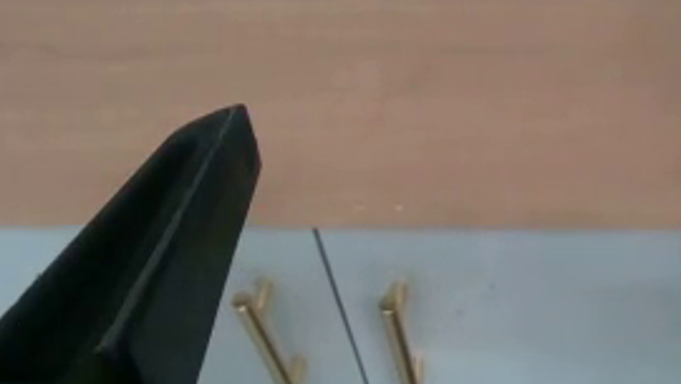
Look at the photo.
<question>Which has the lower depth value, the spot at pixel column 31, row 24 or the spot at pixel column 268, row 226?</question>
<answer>Going with the spot at pixel column 268, row 226.</answer>
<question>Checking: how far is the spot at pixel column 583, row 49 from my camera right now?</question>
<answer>46.0 cm from the camera.</answer>
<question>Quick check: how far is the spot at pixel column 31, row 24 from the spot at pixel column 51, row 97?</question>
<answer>Roughly 7.0 cm.</answer>
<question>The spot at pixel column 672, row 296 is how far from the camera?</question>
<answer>Maybe 45.6 cm.</answer>
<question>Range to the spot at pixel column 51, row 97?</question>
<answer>49.7 cm or so.</answer>
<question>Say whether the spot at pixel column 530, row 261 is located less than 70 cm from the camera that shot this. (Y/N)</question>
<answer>Y</answer>
